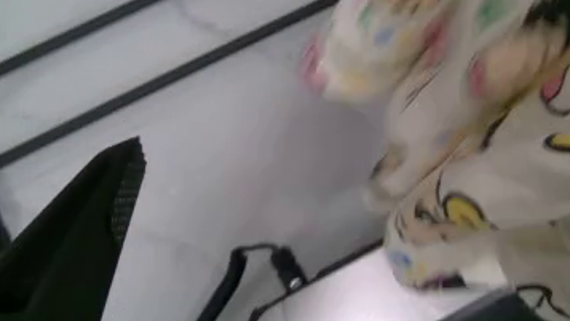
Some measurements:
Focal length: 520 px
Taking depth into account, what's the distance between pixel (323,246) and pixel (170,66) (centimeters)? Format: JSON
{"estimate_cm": 37.8}

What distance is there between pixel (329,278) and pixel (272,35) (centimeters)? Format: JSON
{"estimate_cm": 47.4}

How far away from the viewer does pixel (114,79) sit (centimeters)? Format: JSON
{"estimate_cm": 84.2}

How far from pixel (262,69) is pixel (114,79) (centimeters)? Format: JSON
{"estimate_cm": 23.8}

